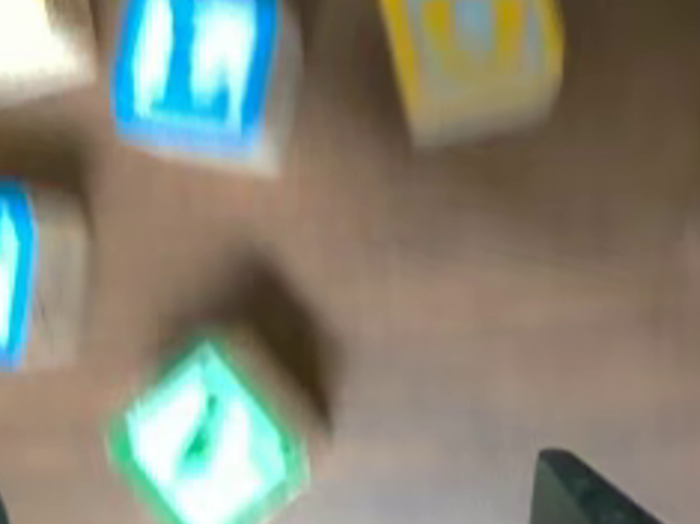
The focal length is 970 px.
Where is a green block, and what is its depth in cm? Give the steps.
Position in the image: (207, 451)
Edge pixels: (157, 376), (277, 513)
Size in the image = √((277 − 157)² + (513 − 376)²) = 182 px
Real size ≈ 3.4 cm
Distance from the camera = focal length × real size / size in the image = 970 × 3.4 / 182 = 18.1 cm
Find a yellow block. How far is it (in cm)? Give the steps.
Position in the image: (472, 22)
Edge pixels: (389, 39), (557, 2)
Size in the image = √((557 − 389)² + (39 − 2)²) = 172 px
Real size ≈ 3.1 cm
Distance from the camera = focal length × real size / size in the image = 970 × 3.1 / 172 = 17.5 cm
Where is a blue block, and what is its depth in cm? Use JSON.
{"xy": [198, 58], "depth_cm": 18.9}
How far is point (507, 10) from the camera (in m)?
0.18
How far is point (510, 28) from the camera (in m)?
0.18
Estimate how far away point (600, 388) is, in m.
0.20
